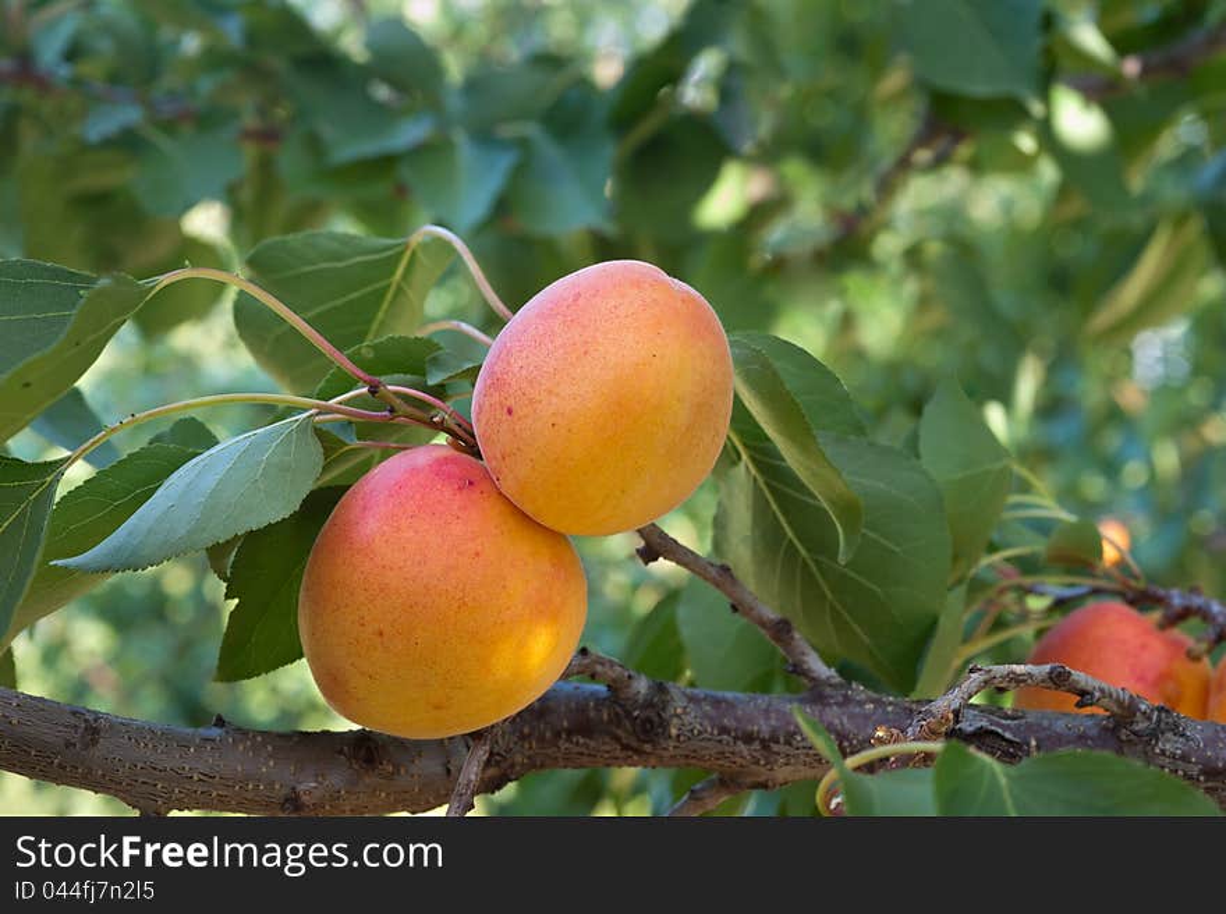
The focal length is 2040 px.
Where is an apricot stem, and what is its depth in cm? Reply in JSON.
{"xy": [220, 401], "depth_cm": 36.1}
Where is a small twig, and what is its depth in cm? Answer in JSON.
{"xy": [1031, 677], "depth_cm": 34.6}
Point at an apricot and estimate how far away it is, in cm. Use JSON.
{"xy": [438, 601], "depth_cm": 34.1}
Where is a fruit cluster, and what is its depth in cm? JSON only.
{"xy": [499, 528], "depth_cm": 34.8}
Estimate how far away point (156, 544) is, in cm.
33.6
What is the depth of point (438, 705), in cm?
34.8
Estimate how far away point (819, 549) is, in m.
0.42
